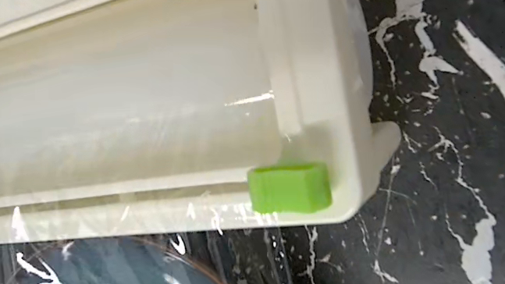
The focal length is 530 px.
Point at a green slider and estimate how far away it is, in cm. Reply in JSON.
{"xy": [287, 188], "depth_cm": 13.8}
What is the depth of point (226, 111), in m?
0.156
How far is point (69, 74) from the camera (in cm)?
18.4
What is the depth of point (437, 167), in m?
0.204
